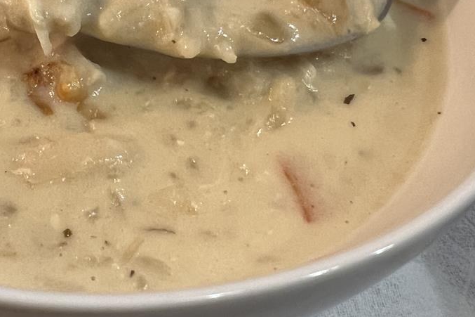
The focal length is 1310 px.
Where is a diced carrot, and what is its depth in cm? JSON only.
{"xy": [298, 190], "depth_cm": 24.6}
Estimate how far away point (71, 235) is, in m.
0.234
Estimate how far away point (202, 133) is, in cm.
25.4
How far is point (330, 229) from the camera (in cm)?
24.1
